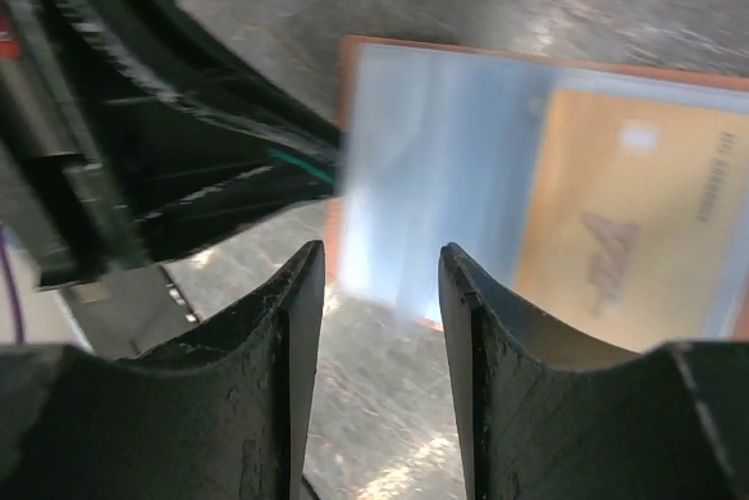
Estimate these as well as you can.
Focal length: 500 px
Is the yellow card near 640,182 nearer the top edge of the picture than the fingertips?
yes

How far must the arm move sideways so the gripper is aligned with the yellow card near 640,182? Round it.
right by 8 centimeters

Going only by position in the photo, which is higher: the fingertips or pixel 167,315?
the fingertips

